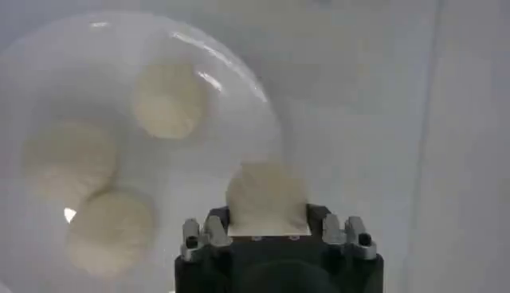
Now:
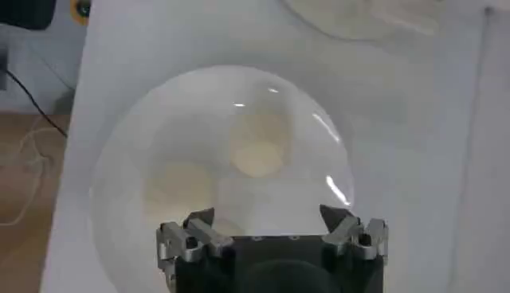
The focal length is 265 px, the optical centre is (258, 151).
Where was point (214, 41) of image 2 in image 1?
out of view
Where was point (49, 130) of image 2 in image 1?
hidden
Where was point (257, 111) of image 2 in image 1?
[166, 65]
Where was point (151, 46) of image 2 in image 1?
out of view
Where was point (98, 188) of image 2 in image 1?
out of view
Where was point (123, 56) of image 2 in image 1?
out of view
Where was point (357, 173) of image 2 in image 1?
[290, 139]
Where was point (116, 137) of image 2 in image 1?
out of view
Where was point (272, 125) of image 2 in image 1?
[184, 81]
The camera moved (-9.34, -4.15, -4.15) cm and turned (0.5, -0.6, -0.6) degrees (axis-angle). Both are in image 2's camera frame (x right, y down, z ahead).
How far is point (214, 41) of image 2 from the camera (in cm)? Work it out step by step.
Same point in image 1: out of view, so can't triangulate
Depth by eye ~ 32.4 cm
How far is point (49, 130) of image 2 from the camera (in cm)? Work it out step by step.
Same point in image 1: hidden, so can't triangulate
Depth by eye ~ 94.9 cm
